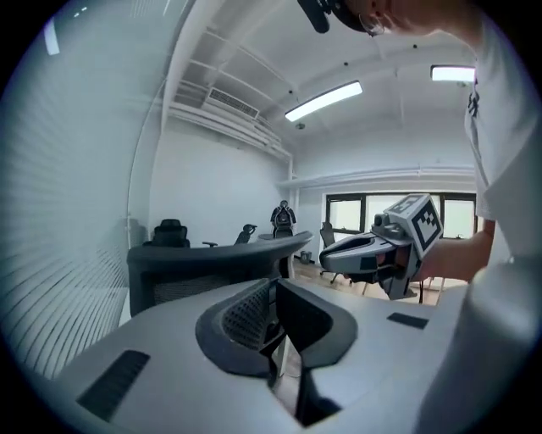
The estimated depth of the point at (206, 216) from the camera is 2.16 m.
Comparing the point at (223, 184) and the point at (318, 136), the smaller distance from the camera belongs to the point at (223, 184).
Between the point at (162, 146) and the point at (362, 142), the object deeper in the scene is the point at (362, 142).
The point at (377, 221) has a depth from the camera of 0.19 m.
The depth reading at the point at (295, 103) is 1.97 m.
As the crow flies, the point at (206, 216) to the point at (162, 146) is 1.43 m.
